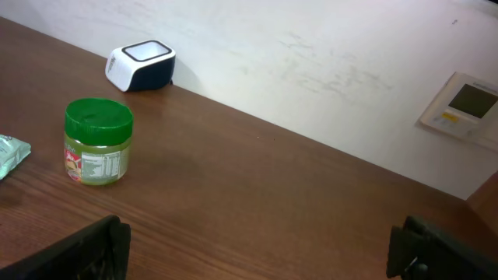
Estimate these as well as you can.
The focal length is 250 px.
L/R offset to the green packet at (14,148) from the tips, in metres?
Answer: Left: 0.249 m
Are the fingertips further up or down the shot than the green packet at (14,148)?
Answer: Down
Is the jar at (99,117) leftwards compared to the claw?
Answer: Yes
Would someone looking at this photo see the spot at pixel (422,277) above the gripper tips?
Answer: No
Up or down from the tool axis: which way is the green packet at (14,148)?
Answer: Down
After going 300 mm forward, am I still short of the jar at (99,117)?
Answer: No
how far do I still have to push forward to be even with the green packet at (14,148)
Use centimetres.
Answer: 16.5 cm
